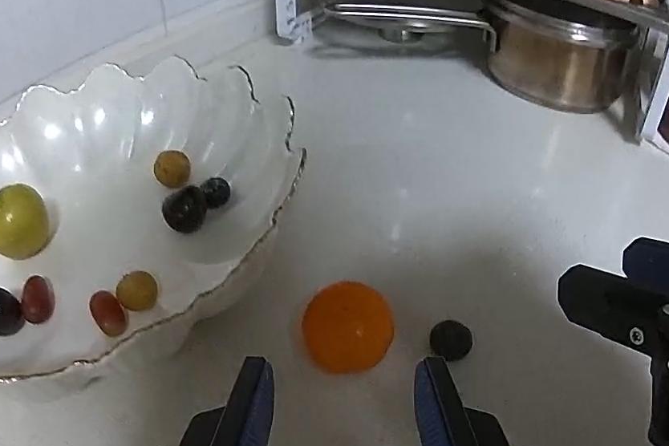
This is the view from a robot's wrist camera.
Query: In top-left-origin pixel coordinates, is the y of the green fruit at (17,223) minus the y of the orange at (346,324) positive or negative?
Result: Negative.
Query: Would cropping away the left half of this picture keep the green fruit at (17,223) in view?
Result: No.
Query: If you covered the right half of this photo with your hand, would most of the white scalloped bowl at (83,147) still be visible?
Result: Yes.
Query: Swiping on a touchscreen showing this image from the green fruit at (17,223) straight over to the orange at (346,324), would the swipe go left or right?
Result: Right.
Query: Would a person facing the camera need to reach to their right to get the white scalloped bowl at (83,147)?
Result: Yes.
